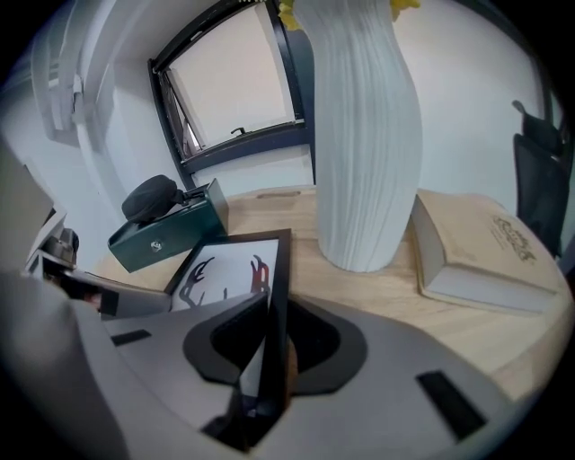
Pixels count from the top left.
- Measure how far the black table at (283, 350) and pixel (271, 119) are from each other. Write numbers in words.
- No black table in view
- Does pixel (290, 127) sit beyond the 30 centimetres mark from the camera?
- Yes
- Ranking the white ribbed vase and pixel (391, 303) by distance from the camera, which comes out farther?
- Pixel (391, 303)
